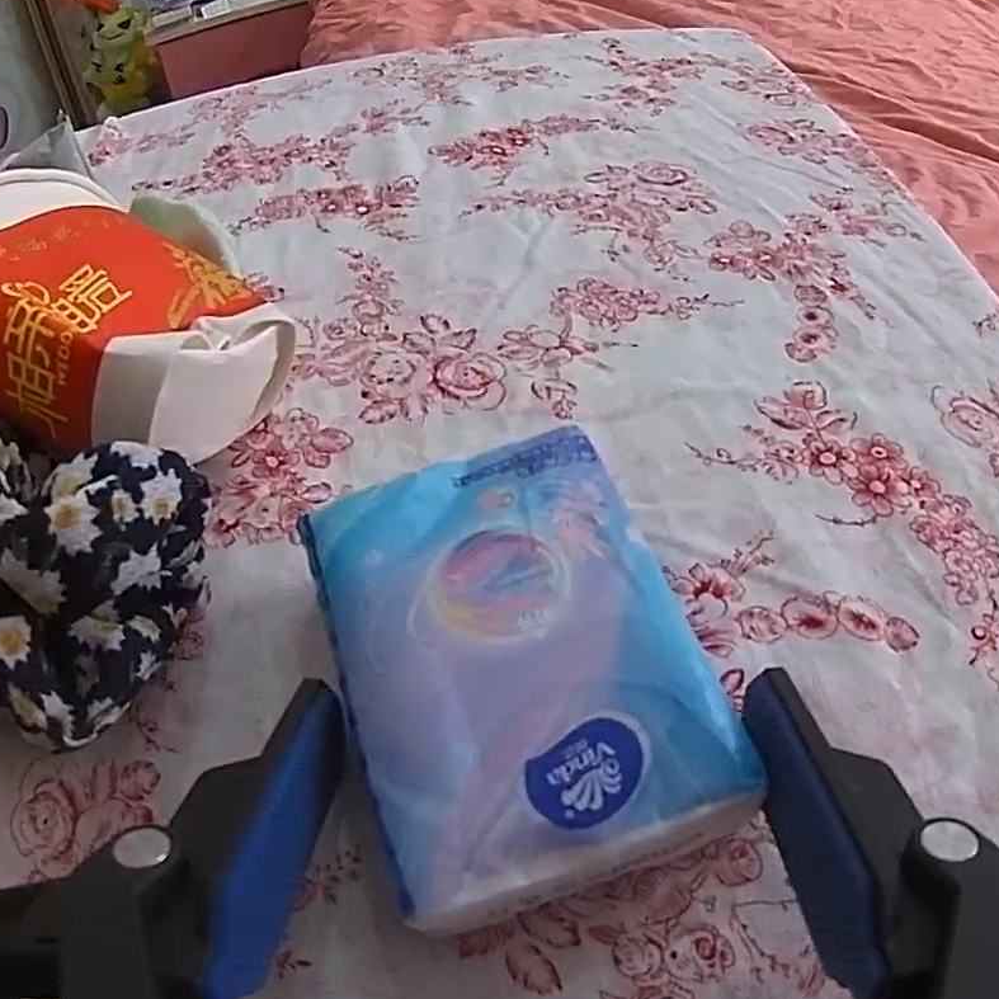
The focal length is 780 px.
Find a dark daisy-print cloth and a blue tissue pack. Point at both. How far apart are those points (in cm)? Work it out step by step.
Dark daisy-print cloth: pixel (29, 589), depth ≈ 10.0 cm
Blue tissue pack: pixel (545, 727), depth ≈ 10.4 cm
Difference across the image ≈ 8.1 cm
Depth difference = 10.4 − 10.0 = 0.4 cm
Straight-line distance = √(difference across the image² + depth difference²) = √(8.1² + 0.4²) = 8.1 cm
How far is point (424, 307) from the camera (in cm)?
19.6
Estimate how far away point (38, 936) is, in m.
0.06
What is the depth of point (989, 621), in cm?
13.1
